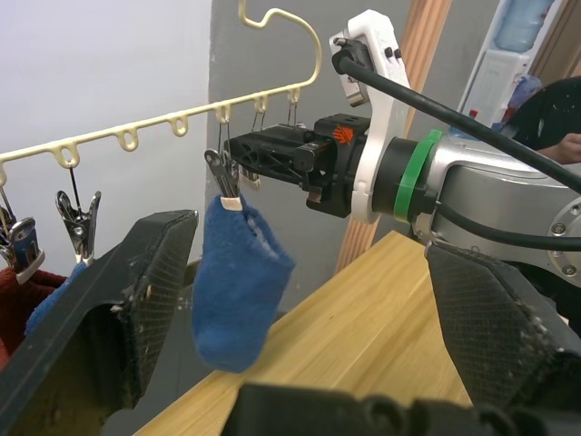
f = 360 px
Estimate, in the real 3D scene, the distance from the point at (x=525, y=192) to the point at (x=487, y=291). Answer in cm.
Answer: 12.5 centimetres.
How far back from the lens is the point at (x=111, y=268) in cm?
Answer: 6.7 centimetres.
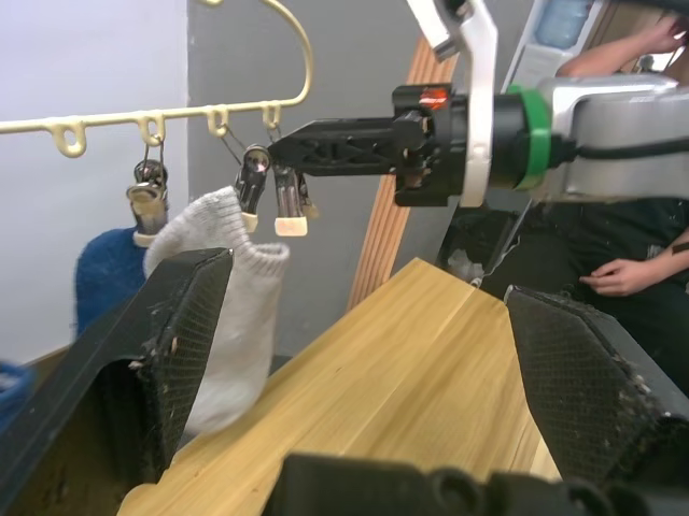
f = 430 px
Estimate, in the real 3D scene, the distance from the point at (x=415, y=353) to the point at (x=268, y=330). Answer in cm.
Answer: 20.2 centimetres.
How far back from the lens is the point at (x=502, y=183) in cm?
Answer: 22.3 centimetres.
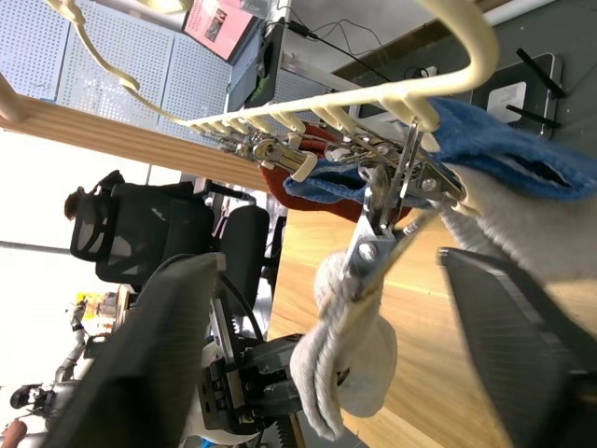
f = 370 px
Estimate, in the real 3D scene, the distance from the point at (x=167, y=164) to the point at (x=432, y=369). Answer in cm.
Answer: 39.0 centimetres.
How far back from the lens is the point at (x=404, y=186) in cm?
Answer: 10.2 centimetres.
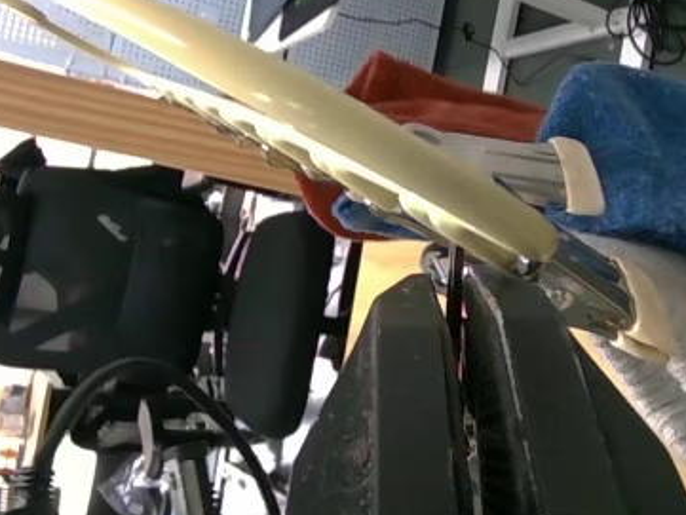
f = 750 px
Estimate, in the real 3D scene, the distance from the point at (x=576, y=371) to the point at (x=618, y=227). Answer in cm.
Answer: 7.3 centimetres.
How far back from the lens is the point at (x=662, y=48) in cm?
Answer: 129.5 centimetres.
